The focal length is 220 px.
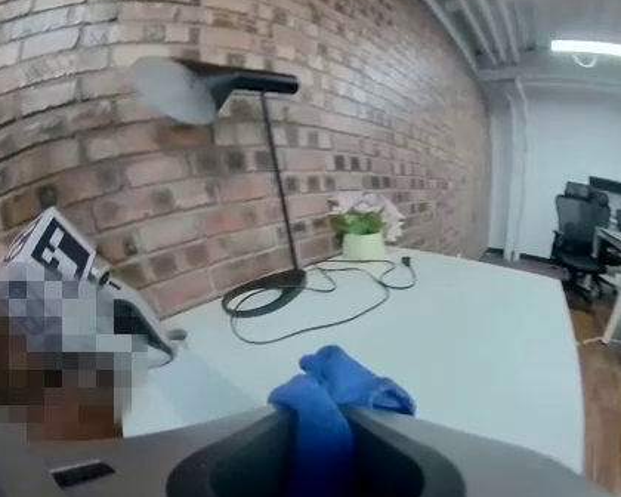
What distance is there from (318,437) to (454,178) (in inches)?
72.89

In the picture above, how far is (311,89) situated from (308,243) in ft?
1.44

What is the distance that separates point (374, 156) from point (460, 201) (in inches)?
50.68

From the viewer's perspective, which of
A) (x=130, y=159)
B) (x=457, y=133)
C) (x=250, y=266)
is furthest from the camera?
(x=457, y=133)

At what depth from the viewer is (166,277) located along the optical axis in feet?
1.31

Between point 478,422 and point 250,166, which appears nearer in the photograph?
point 478,422

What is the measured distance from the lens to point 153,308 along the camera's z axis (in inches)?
15.11

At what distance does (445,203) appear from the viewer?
1374 millimetres

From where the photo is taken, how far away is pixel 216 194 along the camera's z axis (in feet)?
1.50

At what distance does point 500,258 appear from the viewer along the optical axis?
2.63 metres

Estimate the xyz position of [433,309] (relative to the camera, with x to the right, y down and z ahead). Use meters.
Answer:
(0.210, 0.099, 0.334)

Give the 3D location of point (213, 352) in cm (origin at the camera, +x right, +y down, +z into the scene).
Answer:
(-14.2, 14.6, 28.3)

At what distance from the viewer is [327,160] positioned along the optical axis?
25.47 inches

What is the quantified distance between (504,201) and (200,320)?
3851 millimetres

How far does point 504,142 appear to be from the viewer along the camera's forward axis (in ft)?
8.06

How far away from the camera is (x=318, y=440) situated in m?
0.07

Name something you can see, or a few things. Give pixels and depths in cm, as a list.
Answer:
- blue cloth [343, 388]: 9.5 cm

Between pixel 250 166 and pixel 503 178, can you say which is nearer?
pixel 250 166
